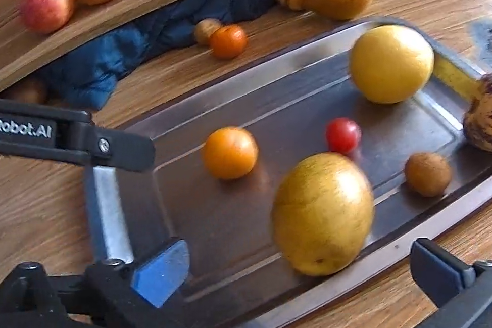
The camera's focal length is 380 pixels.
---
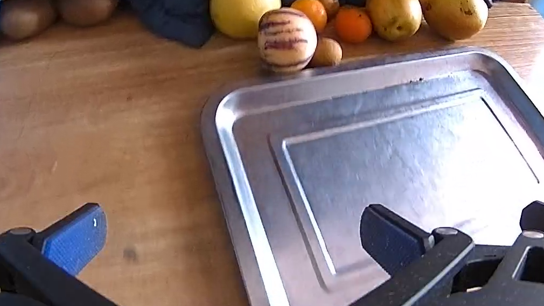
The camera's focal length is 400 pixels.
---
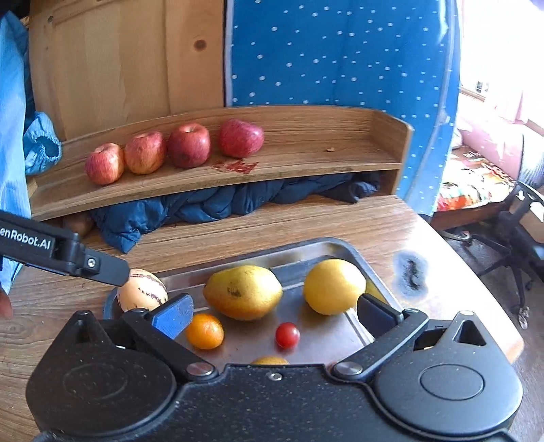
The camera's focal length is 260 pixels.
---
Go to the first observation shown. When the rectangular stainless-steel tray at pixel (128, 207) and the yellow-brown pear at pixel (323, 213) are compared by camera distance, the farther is the rectangular stainless-steel tray.
